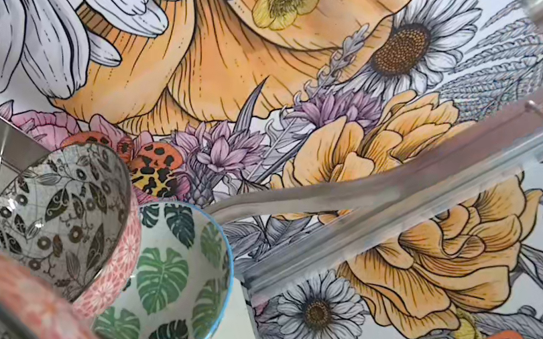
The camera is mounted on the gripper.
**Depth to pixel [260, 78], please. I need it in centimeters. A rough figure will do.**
That's 47 cm.

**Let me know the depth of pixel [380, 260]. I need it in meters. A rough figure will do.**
Roughly 0.67 m.

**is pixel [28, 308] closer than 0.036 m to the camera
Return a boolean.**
false

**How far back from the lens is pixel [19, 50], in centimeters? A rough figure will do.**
It's about 36 cm away.

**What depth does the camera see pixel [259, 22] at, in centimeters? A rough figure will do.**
43 cm from the camera.

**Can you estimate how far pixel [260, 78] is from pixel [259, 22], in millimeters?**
59 mm or so.

